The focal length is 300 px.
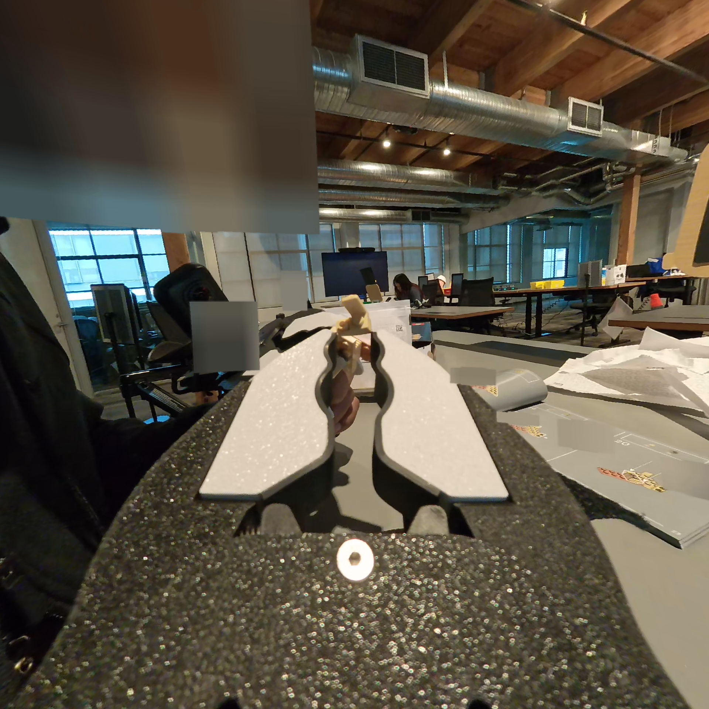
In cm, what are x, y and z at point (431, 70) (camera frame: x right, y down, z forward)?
(83.3, -309.0, 323.5)

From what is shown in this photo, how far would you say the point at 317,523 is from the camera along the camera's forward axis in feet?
0.732

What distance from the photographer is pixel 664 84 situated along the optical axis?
3896mm

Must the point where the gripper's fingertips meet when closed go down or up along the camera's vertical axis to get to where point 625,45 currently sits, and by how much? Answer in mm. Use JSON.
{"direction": "up", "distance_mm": 2680}

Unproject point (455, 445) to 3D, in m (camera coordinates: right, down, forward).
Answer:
(0.025, 0.023, 0.075)

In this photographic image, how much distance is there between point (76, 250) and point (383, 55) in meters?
5.179

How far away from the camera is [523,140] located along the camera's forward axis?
3.681m

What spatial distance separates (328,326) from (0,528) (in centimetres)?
21.4

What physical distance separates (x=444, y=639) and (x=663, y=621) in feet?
0.623

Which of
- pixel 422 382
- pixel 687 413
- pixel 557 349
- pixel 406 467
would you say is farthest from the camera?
pixel 557 349

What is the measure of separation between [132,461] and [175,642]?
1.095 feet

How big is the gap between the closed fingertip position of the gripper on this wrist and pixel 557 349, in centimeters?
69.4

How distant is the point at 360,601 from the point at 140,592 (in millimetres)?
36

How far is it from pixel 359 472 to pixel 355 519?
0.058 metres

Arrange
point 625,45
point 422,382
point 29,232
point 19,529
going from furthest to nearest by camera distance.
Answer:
point 29,232 → point 625,45 → point 19,529 → point 422,382

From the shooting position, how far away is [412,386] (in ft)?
0.305

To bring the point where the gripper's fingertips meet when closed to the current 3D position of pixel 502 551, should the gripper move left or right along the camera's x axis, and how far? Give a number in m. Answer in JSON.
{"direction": "right", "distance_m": 0.027}

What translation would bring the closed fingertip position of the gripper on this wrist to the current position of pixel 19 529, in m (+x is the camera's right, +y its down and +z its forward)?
(-0.193, 0.111, 0.028)

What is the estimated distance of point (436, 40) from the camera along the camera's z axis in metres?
2.718

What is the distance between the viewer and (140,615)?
0.141ft

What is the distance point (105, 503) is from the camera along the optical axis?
260 millimetres

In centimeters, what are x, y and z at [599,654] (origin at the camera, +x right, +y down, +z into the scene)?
(3.3, 4.1, 4.1)

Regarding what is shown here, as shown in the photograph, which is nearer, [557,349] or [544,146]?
[557,349]

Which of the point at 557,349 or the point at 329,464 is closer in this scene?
the point at 329,464

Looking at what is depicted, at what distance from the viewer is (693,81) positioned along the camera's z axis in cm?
368.1

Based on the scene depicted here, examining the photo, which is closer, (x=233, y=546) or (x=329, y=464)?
(x=233, y=546)

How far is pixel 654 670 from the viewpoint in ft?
0.138
